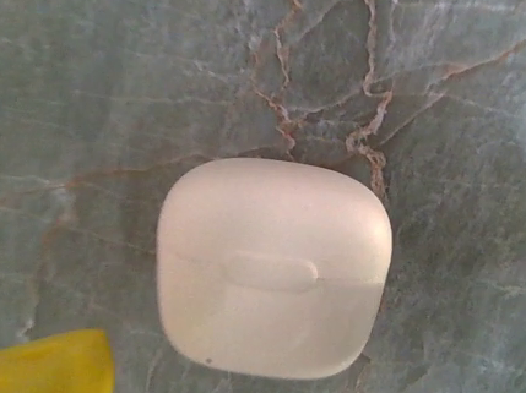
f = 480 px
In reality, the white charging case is 4.5cm wide.
